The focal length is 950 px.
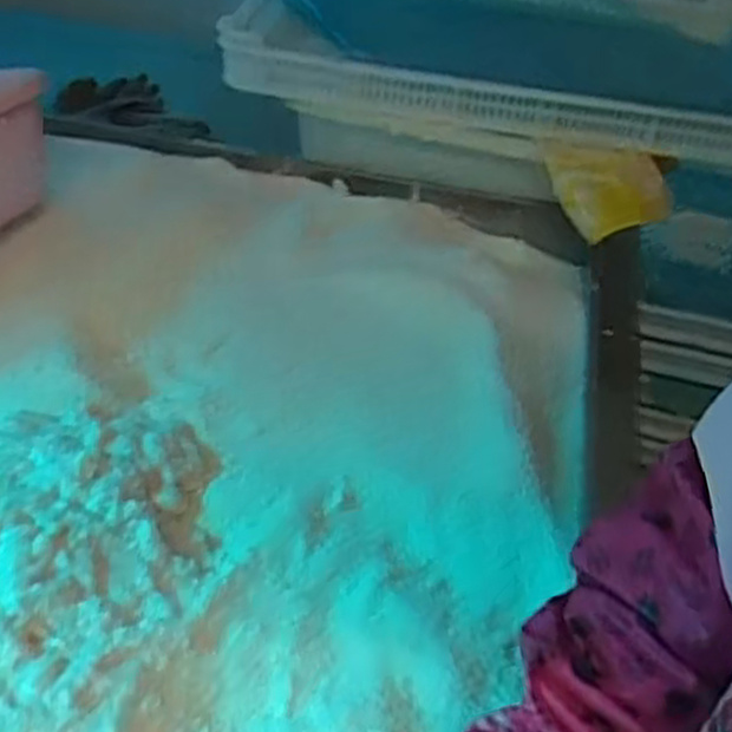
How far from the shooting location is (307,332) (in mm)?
773

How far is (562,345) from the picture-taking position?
2.636 feet

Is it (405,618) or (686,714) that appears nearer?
(686,714)

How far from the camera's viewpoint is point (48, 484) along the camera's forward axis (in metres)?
0.60

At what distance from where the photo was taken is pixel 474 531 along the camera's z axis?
2.145 feet

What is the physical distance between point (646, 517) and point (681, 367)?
99.5 centimetres

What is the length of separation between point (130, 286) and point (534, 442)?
359mm

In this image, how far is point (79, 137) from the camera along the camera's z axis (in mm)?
1024

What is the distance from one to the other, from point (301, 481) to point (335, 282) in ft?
0.71

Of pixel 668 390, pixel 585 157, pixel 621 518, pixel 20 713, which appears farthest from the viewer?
pixel 668 390

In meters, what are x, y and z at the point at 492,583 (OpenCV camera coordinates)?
(0.083, 0.143, 0.624)

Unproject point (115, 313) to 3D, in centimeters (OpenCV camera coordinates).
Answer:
(-20.2, -4.2, 77.1)

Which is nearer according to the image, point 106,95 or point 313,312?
point 313,312

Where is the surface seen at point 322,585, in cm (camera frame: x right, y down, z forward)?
(-2.7, 13.9, 60.7)

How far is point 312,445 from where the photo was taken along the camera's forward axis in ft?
2.27

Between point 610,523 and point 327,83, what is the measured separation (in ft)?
2.15

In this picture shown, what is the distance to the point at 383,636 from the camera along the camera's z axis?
579 mm

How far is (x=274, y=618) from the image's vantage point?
579 millimetres

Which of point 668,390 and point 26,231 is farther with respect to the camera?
point 668,390

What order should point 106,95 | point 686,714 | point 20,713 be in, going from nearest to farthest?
point 686,714 < point 20,713 < point 106,95

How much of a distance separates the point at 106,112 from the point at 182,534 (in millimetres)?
671

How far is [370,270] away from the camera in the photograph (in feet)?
2.75

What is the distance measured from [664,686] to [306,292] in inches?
19.94
